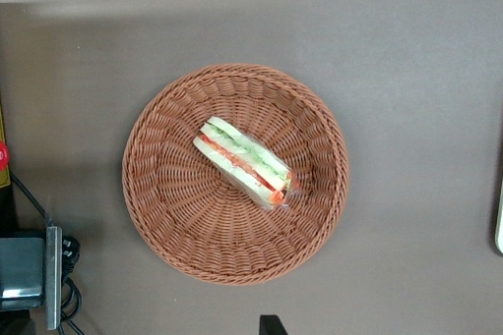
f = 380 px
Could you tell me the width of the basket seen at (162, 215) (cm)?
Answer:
29.4 centimetres.
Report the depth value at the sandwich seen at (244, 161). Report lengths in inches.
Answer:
17.6 inches.
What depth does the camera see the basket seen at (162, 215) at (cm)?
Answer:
55.1 centimetres.
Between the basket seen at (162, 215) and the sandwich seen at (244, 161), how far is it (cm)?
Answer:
16.4 centimetres.
